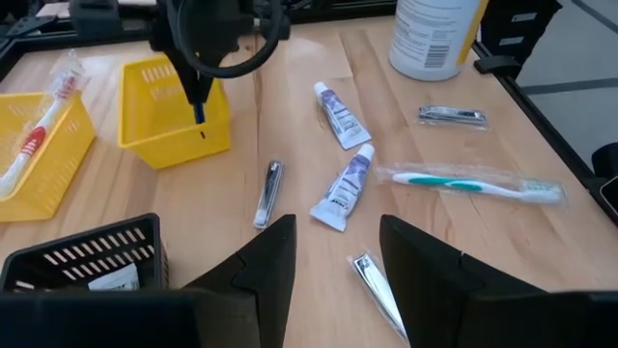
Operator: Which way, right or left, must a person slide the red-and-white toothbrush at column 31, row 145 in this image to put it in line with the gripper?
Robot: right
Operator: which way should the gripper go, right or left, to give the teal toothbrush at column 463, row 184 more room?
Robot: left
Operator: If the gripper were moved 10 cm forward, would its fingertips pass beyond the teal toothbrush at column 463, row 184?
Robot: no
